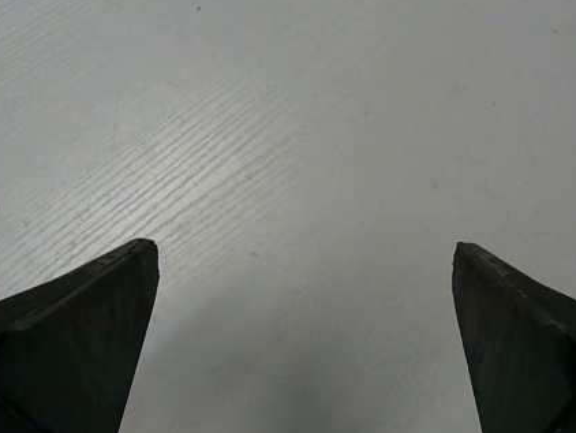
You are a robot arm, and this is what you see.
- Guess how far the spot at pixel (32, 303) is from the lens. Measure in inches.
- 4.0 in
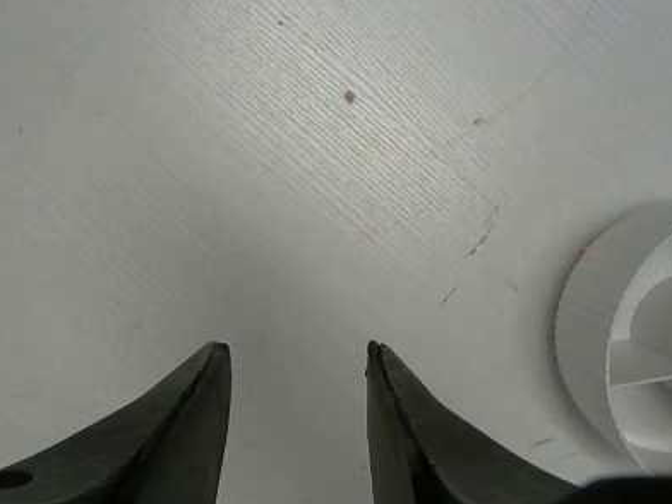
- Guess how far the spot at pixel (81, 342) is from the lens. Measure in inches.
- 15.4 in
